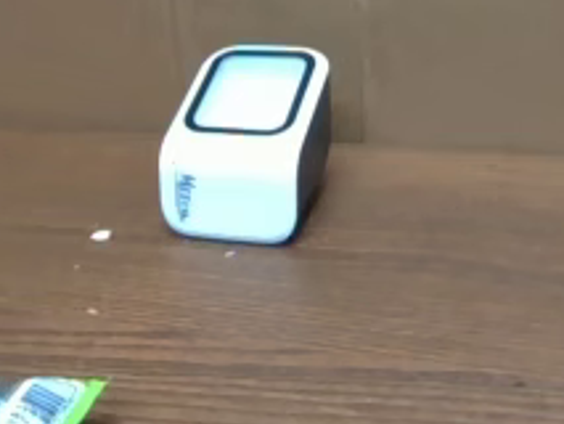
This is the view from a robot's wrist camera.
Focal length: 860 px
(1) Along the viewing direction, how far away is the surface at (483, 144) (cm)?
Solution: 64.5cm
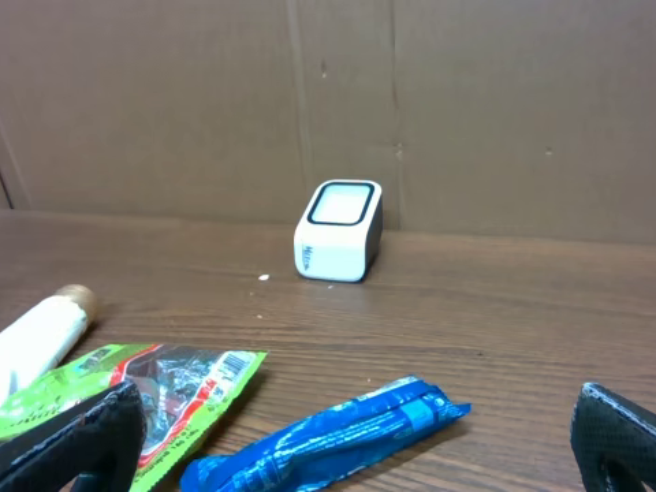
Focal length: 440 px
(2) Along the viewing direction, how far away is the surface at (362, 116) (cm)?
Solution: 61.7cm
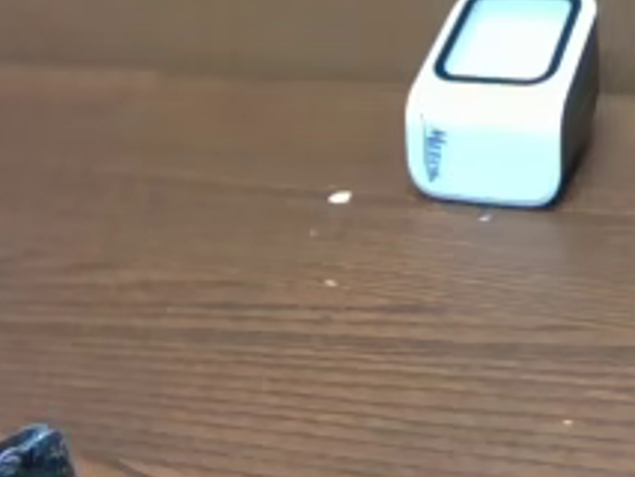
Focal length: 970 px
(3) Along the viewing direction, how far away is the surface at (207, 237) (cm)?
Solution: 56.3cm
